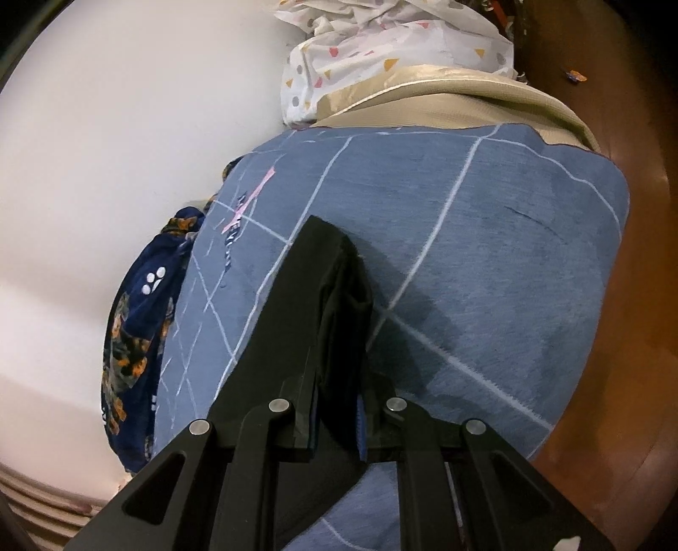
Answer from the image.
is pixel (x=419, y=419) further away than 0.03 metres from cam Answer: Yep.
